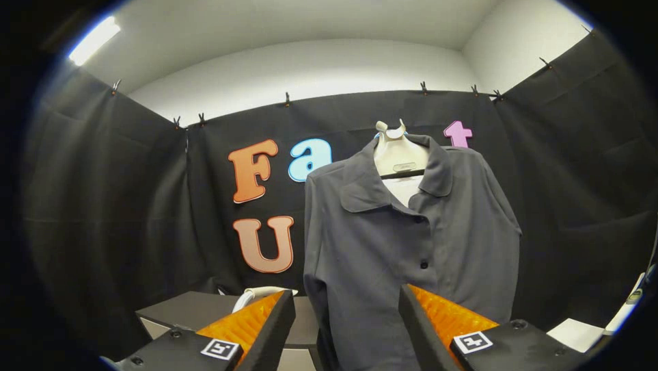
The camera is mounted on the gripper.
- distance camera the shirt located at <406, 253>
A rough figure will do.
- 358mm.
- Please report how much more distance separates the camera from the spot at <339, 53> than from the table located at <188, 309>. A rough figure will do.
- 1310mm.
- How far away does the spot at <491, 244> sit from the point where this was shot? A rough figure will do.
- 334mm.
